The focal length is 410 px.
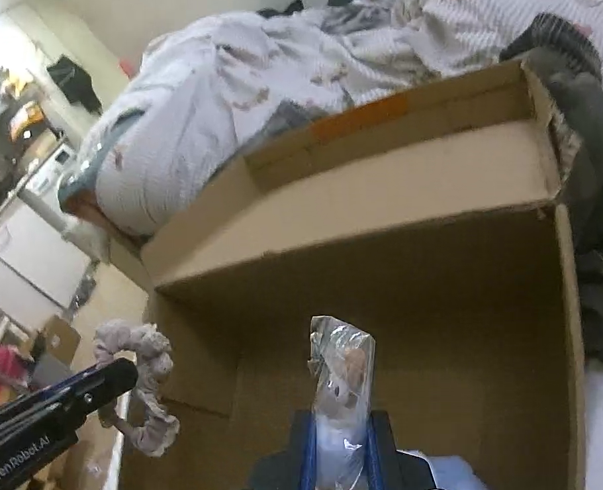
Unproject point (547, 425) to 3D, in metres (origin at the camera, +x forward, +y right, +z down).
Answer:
(0.186, 0.141, 0.099)

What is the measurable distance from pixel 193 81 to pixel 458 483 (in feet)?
2.47

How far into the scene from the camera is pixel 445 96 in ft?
1.02

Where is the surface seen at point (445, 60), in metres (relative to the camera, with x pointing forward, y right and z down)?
(0.387, 0.146, -0.204)

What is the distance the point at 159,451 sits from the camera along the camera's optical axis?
0.688 ft

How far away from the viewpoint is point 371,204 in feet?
0.78

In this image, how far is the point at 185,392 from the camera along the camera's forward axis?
0.996 feet

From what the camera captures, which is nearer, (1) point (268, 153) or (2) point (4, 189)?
(1) point (268, 153)

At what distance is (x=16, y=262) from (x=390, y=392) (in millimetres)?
2733

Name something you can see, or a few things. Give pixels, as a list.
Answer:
- clear plastic packet [341, 371]

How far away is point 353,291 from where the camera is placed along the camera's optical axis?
25.9cm

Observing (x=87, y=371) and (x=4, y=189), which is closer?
(x=87, y=371)

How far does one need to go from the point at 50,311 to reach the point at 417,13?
104.26 inches

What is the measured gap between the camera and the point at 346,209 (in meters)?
0.25

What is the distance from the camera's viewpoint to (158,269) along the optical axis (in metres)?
0.32

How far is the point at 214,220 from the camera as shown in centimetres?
38.0

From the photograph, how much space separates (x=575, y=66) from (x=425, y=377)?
0.763ft
